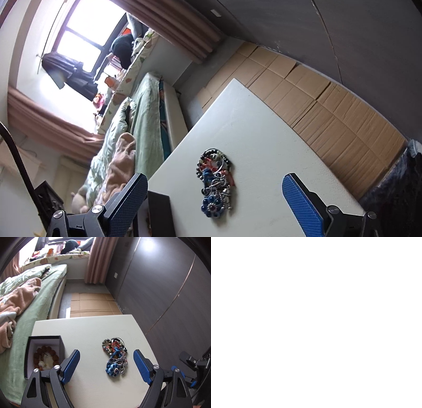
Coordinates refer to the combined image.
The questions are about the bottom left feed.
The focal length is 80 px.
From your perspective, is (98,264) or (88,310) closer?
(88,310)

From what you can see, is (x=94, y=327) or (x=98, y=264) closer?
(x=94, y=327)

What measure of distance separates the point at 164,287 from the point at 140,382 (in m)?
0.662

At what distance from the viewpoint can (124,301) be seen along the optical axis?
101.3 cm

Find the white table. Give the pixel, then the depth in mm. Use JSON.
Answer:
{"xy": [92, 329], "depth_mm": 283}

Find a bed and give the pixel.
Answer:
[33,300]

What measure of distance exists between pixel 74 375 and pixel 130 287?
994mm

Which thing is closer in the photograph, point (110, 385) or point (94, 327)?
point (110, 385)

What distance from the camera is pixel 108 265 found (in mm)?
1231

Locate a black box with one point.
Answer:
(29,355)

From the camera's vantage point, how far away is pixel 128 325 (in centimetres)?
33.2

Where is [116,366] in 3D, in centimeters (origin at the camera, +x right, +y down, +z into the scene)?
(2.9, 10.5, 20.7)

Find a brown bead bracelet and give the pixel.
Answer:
[45,360]

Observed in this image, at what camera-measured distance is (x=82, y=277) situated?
1.386 meters

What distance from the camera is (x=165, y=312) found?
503 mm

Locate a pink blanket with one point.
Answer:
[16, 300]

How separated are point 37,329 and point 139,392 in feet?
1.311

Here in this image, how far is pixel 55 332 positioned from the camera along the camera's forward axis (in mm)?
237

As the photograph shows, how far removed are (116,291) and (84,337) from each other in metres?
1.128

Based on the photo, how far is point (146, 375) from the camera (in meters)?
0.067

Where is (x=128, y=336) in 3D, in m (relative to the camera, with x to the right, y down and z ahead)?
(0.084, 0.029, 0.298)

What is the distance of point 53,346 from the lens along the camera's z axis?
199 mm

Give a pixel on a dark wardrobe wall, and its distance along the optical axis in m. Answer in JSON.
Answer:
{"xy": [164, 283], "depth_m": 0.437}
